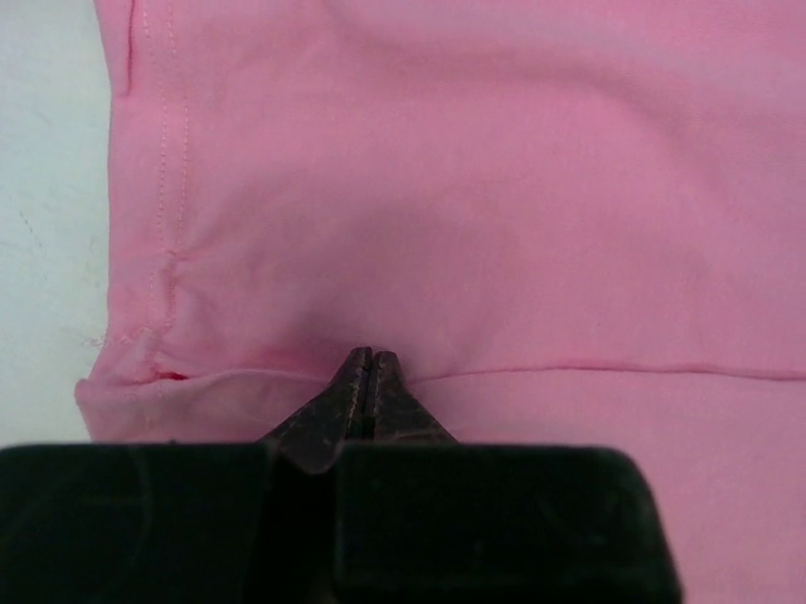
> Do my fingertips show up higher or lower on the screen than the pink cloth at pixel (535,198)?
lower
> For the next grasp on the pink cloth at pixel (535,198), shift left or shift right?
right
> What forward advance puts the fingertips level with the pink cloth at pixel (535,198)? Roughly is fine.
4 cm
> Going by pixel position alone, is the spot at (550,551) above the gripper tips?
no
